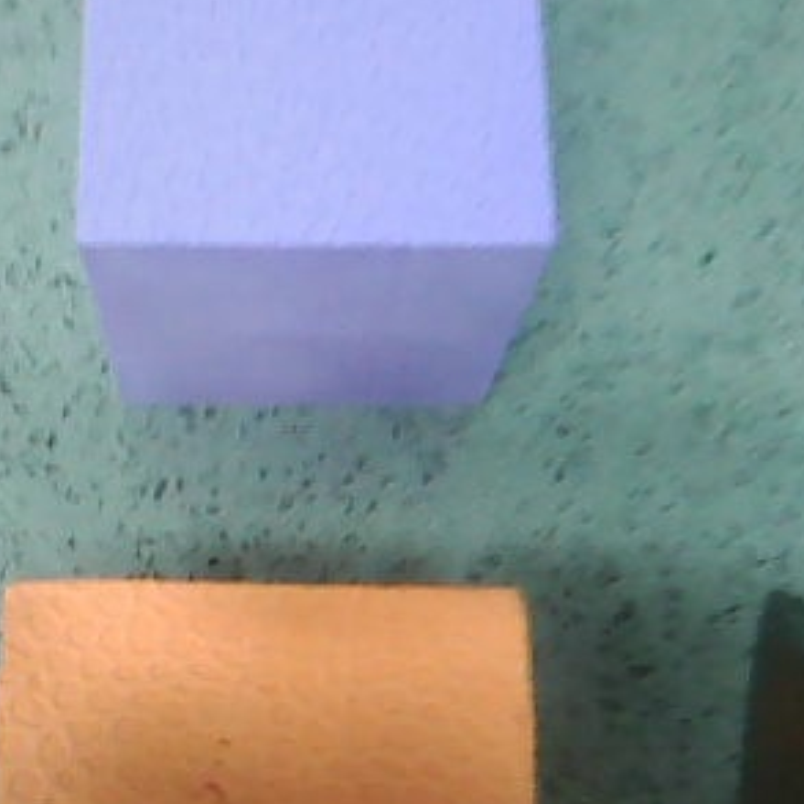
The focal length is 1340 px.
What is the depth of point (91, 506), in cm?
21.8
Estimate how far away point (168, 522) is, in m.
0.218
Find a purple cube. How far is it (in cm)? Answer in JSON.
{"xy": [316, 220], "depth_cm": 16.9}
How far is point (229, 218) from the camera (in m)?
0.169
